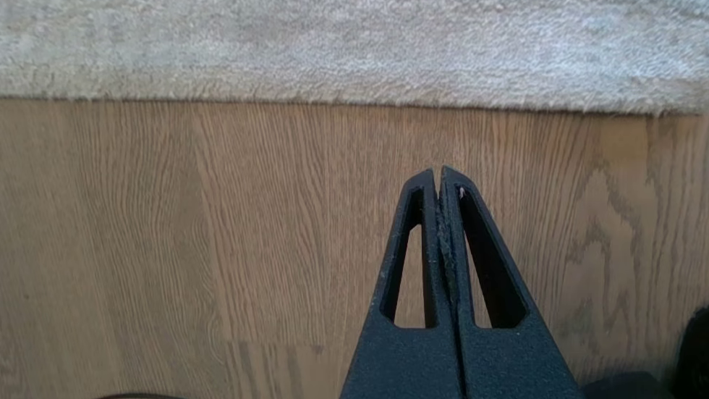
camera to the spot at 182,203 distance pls roughly 50.8 cm
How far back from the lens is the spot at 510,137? roughly 43.9 cm
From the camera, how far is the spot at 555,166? roughly 44.3 cm
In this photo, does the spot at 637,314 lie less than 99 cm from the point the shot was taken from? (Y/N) Y
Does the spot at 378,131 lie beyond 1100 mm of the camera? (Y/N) N
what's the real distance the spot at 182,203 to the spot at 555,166 roughly 38.2 cm
